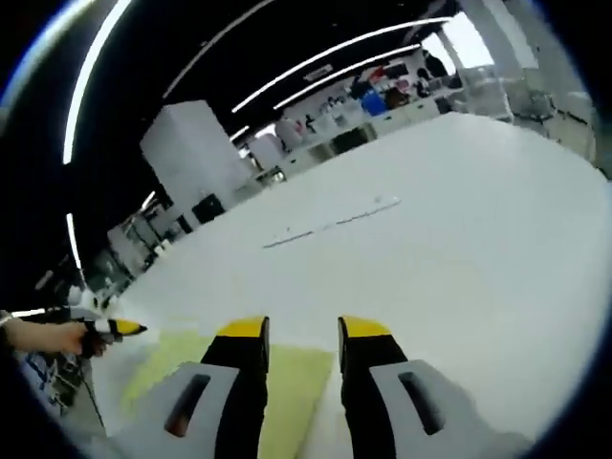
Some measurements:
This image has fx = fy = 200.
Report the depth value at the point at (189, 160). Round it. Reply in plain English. Its depth is about 2.5 m.
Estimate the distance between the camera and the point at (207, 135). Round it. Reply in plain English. Estimated at 2.8 m.
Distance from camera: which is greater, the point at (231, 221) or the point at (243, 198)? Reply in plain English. The point at (243, 198) sits farther back.
